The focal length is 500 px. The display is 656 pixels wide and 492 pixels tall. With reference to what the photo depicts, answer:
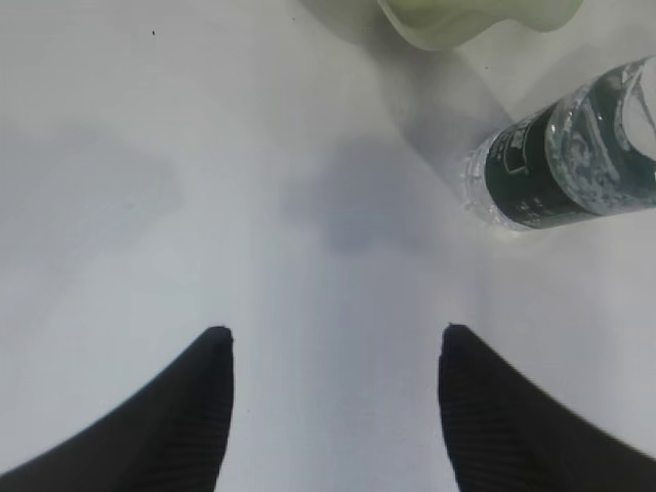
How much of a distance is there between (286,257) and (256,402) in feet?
0.240

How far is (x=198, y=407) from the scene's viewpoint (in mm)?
91

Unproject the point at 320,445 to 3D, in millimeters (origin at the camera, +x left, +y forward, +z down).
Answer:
(4, 256, 109)

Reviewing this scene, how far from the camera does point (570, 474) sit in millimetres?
65

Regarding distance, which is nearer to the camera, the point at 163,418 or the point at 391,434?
the point at 163,418

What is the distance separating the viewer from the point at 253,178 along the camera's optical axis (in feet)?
0.854

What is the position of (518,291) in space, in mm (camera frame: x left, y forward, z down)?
(-106, 284, 35)

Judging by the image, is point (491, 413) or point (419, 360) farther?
point (419, 360)

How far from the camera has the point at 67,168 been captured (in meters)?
0.244

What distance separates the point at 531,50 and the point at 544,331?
162 millimetres

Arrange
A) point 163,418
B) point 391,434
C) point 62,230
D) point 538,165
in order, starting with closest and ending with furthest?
point 163,418, point 538,165, point 62,230, point 391,434

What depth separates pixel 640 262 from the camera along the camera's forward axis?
0.986 feet

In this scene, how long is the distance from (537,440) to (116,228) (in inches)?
8.65

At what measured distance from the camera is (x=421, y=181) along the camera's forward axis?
0.912ft

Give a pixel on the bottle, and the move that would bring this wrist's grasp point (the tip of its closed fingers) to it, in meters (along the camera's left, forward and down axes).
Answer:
[574, 163], offset (-0.093, 0.075, -0.057)

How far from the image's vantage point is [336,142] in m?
0.270

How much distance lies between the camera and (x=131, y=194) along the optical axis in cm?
24.8
